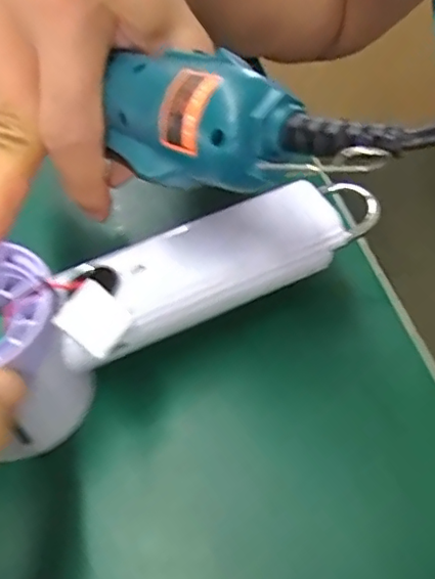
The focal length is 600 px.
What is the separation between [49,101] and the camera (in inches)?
8.26

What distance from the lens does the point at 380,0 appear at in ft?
1.34

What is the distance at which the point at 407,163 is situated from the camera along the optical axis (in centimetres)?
53.0

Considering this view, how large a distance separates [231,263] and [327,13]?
247mm

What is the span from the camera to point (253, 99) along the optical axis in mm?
176

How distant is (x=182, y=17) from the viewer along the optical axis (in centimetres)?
23.4

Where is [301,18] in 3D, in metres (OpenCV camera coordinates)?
(0.052, -0.171, 0.381)

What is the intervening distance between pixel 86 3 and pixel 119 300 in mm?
103

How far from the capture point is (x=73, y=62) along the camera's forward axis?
20.5cm

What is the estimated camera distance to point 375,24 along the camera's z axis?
42.3 centimetres

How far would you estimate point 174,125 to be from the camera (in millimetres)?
188

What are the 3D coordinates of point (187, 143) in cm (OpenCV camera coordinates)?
(-0.9, -4.5, 18.3)

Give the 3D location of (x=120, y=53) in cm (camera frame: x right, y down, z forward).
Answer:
(-3.7, -8.8, 22.1)

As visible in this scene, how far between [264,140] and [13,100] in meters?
0.10

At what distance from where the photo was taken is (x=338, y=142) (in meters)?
0.16
